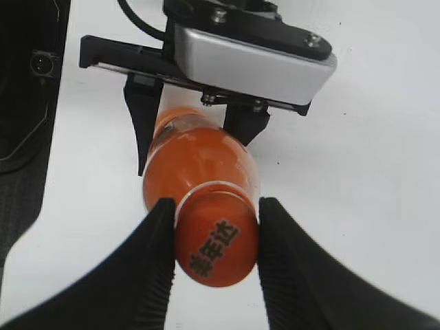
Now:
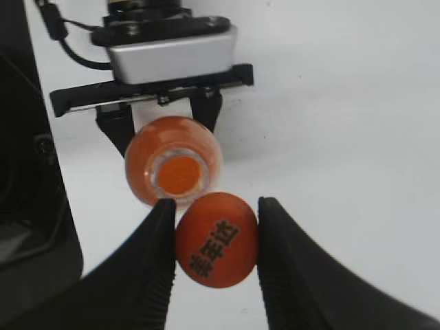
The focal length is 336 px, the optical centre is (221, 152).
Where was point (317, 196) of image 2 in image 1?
hidden
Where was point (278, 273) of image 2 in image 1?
on the gripper
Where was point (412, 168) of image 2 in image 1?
[397, 255]
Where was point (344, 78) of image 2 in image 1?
[376, 142]
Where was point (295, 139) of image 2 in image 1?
[302, 182]
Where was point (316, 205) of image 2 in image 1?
hidden
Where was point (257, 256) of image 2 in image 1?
on the gripper
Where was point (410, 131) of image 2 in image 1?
[412, 219]
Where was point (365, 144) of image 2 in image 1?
[365, 214]
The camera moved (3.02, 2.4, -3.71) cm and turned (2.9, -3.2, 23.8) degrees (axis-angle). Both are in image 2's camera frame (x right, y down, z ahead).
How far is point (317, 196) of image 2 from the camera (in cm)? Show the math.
Match in image 1: hidden, so can't triangulate
Estimated depth: about 41.5 cm
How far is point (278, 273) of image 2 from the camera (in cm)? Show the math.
Match in image 1: it moves with the camera, so can't triangulate
Estimated depth: about 8.7 cm
